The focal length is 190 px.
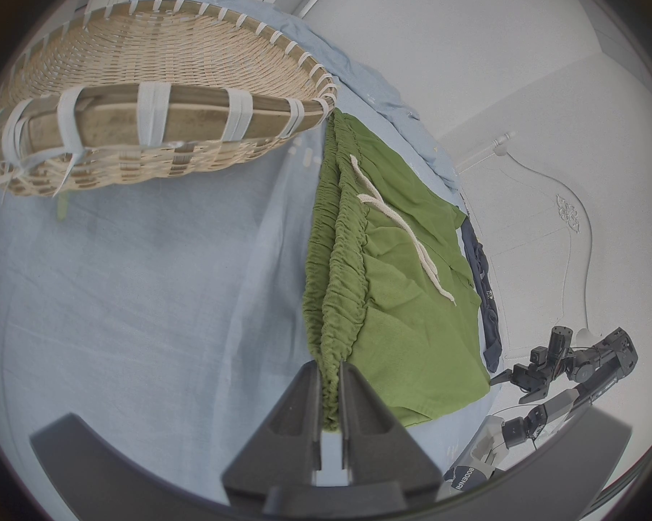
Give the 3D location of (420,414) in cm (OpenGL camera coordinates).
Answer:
(9.1, -14.9, -13.5)

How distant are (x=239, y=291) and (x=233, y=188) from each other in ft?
0.236

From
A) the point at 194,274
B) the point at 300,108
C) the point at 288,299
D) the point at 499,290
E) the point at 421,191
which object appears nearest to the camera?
the point at 300,108

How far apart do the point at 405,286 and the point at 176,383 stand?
154 mm

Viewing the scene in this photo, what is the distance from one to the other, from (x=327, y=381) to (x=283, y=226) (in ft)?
0.337

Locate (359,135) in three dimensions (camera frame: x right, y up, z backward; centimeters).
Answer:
(4.3, 16.4, -21.7)

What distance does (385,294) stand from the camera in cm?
11.6

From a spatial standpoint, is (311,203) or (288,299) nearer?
(288,299)

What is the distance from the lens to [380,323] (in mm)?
101

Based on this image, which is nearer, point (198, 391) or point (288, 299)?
point (198, 391)

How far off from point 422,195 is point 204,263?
0.883ft

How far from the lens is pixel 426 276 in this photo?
21.5 cm

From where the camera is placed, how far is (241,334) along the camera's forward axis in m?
0.093

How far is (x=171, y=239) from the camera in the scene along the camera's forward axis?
86 mm

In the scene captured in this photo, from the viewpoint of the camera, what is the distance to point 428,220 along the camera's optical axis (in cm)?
23.9

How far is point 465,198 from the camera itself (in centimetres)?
102.7

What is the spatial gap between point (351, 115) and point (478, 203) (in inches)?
45.71

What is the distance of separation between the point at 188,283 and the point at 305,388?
78 millimetres

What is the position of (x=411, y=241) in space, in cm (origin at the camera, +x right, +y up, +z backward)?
(8.7, 2.0, -18.1)

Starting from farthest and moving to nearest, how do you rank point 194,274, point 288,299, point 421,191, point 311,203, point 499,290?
1. point 499,290
2. point 421,191
3. point 311,203
4. point 288,299
5. point 194,274

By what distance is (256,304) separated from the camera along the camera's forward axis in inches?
4.13

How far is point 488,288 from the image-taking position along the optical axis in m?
0.547

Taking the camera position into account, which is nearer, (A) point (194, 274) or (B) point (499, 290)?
(A) point (194, 274)
